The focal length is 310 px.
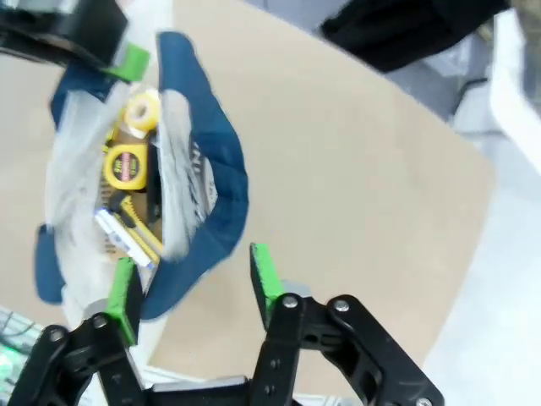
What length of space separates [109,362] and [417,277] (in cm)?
45.0

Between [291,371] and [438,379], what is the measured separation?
1.705 feet

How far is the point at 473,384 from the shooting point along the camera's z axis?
42.0cm

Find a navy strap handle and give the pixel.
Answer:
(229,179)

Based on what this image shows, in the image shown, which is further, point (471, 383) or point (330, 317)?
point (471, 383)

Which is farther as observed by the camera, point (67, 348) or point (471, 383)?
point (471, 383)

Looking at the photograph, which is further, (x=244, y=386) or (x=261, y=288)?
(x=261, y=288)

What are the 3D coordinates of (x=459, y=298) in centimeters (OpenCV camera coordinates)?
(30.4, 14.6, 42.8)

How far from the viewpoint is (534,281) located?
41.7 cm

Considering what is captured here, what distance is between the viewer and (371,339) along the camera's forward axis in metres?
0.085

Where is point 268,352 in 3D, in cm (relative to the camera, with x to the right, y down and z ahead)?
(-0.2, 4.0, 8.0)

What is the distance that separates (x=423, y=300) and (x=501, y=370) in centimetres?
26.7

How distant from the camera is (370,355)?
8.0cm

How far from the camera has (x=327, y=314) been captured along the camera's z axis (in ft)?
0.324

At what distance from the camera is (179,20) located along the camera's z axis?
0.271 metres

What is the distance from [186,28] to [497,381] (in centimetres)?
75.8

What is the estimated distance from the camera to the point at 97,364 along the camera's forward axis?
7.3cm

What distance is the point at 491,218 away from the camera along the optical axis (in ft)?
1.411
